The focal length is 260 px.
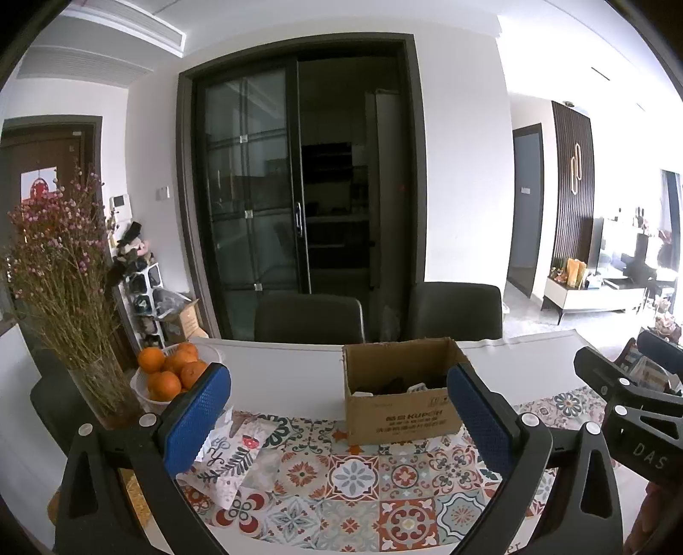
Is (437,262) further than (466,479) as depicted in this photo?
Yes

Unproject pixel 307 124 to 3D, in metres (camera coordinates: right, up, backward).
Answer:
(-0.244, 1.327, -1.789)

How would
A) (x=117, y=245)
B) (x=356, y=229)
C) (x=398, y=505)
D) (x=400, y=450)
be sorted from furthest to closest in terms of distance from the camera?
(x=356, y=229) → (x=117, y=245) → (x=400, y=450) → (x=398, y=505)

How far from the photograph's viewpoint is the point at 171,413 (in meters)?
0.073

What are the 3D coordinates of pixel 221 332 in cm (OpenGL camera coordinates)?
(-94.7, -34.1, -195.7)

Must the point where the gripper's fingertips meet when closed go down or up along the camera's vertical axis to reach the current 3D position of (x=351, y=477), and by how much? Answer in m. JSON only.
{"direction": "down", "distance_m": 0.297}

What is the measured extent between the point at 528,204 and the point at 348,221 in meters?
2.461

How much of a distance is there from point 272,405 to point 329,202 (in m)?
2.192

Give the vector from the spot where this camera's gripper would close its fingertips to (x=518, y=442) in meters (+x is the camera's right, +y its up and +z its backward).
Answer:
(0.056, -0.013, 0.073)

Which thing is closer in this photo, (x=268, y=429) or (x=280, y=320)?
(x=268, y=429)

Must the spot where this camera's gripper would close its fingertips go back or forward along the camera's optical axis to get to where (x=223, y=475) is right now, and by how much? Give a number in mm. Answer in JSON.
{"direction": "forward", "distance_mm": 196}

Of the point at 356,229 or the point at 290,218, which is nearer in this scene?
the point at 290,218

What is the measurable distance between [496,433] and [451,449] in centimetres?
46.3

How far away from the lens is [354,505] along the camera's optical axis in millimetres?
324

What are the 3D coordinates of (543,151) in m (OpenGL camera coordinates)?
(2.262, 1.535, -1.918)

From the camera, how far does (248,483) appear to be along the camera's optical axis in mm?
360

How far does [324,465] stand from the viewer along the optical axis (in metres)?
0.406

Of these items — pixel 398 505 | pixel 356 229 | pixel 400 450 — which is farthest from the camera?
pixel 356 229

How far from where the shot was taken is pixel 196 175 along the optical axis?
1.482 metres

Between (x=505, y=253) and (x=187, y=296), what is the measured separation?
87.60 inches

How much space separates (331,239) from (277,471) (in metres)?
2.386

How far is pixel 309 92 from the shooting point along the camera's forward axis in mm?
1608

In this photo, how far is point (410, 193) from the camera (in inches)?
58.85

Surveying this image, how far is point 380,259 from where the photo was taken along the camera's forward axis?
1.761 m

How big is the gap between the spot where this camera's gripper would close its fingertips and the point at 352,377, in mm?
445

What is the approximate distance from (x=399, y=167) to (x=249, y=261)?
1.178 metres

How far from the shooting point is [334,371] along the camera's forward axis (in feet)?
2.212
